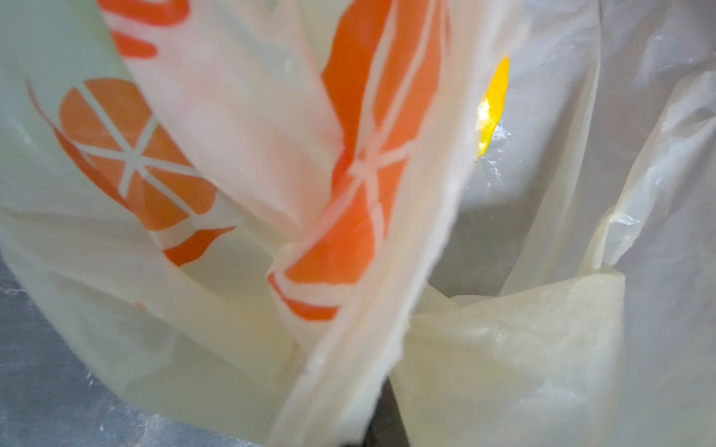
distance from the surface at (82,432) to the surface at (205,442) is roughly 4.0 cm
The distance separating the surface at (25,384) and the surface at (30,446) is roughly 2.0 cm.
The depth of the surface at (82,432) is 12.1 cm.
